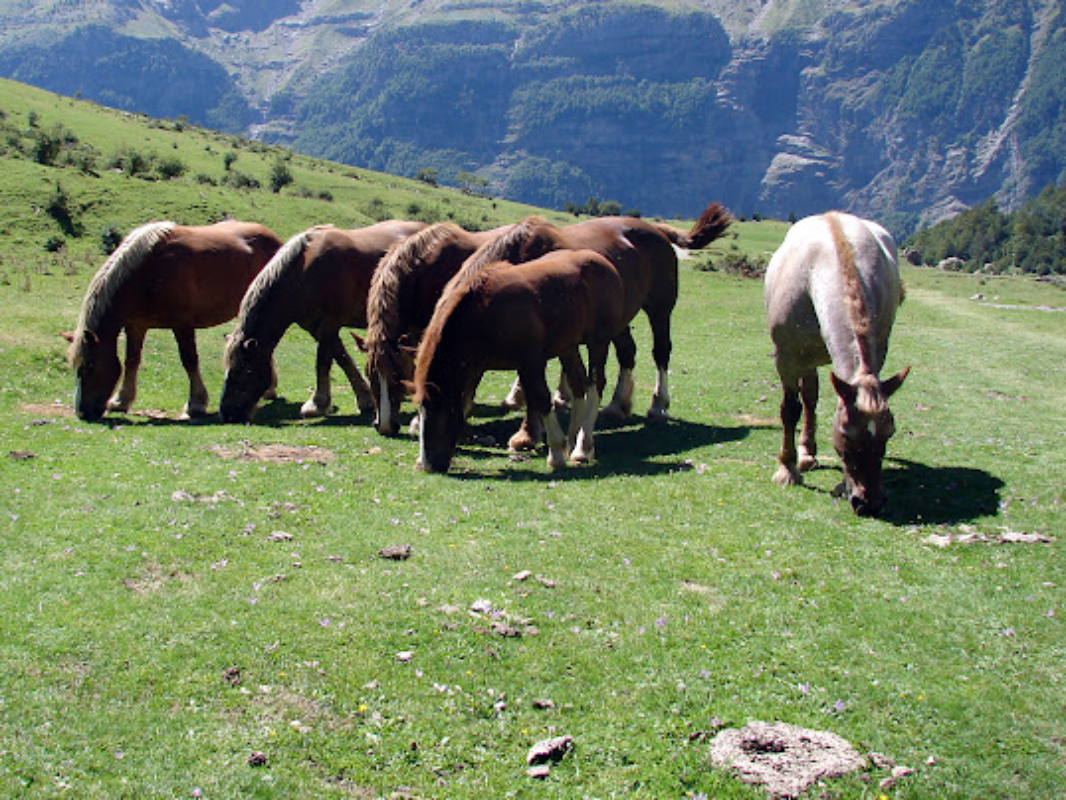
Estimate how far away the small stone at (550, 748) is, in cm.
603.1
